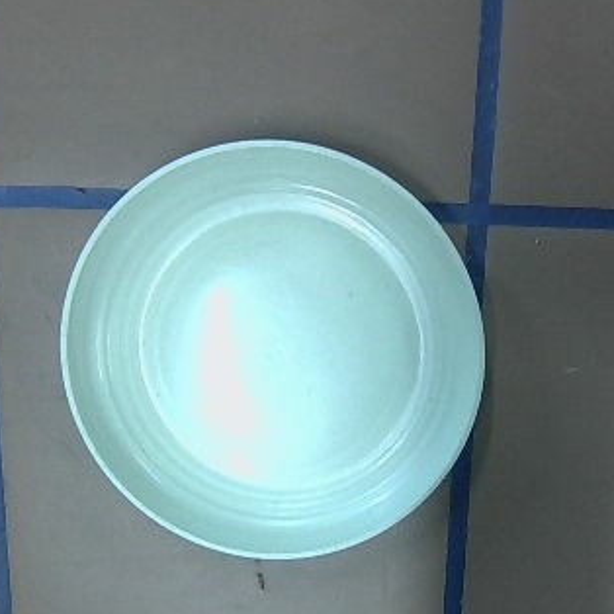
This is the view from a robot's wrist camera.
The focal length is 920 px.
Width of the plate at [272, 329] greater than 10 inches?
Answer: No
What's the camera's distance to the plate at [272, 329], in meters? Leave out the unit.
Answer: 0.446
